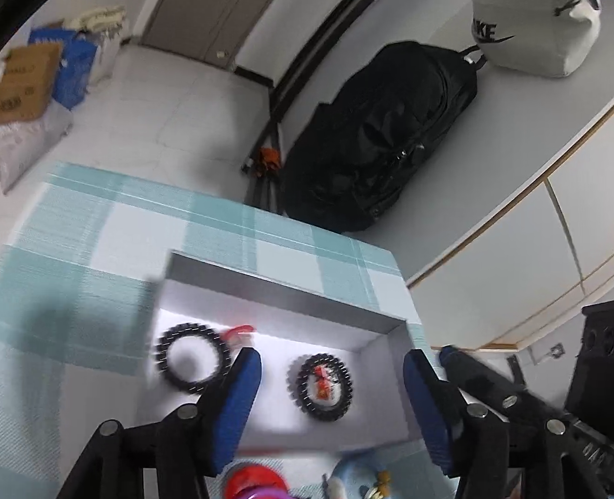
<question>is there an open grey box here
(Y/N)</question>
<answer>Y</answer>
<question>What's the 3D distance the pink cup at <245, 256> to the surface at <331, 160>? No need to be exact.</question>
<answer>There isn't a pink cup in this view.</answer>
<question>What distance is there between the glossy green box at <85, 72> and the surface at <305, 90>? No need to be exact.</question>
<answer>I don't see a glossy green box.</answer>
